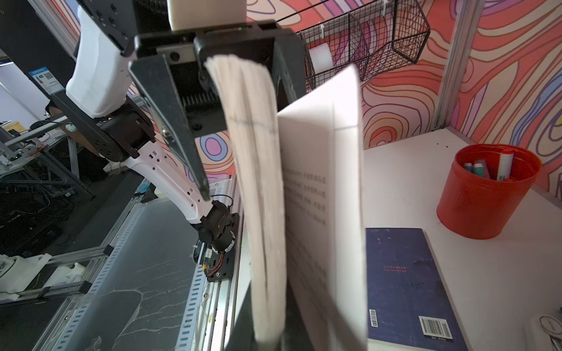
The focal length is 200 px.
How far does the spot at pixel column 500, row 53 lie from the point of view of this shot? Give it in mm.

489 mm

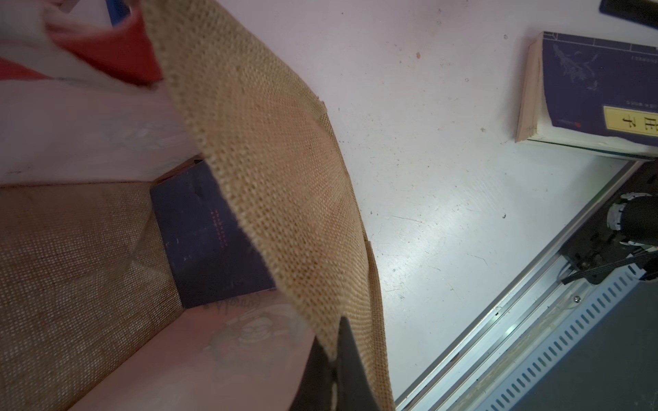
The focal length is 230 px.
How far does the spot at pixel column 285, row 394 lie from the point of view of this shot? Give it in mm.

157 mm

